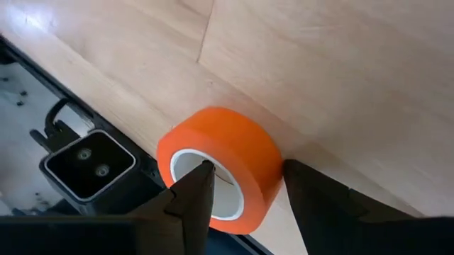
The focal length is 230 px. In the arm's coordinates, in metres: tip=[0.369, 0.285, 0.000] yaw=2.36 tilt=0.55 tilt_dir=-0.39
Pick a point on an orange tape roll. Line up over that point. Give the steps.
Orange tape roll: pixel (221, 167)
Spot straight below the gripper: (249, 168)
Error right in the image ≈ -0.006 m
Error up in the image ≈ 0.009 m
Image right, in the arm's axes = (cos(yaw), sin(yaw)) = (cos(2.36), sin(2.36)) = (-0.710, 0.704)
Image up, in the arm's axes = (-sin(yaw), cos(yaw)) = (-0.704, -0.710)
Move = error right × image right + error up × image up = -0.006 × (-0.710, 0.704) + 0.009 × (-0.704, -0.710) = (-0.002, -0.011) m
Goal = tip + move = (0.369, 0.285) + (-0.002, -0.011) = (0.367, 0.274) m
Length of the move = √((-0.002)² + (-0.011)²) = 0.011 m
Already lined up (within 0.02 m)? 0.011 < 0.02, so yes
